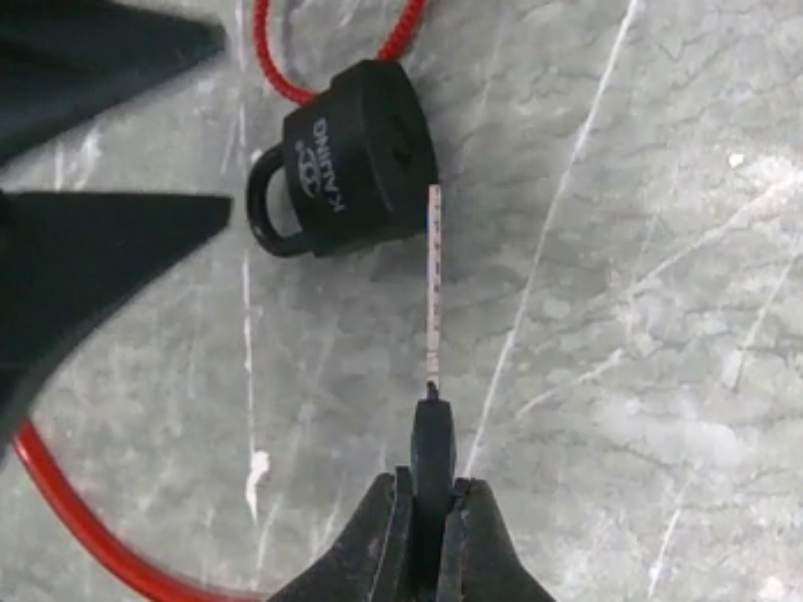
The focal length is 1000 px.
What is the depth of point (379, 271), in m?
0.364
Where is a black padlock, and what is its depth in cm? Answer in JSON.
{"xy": [358, 155], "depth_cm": 32.5}
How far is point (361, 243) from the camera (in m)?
0.340
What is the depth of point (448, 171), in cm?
33.9
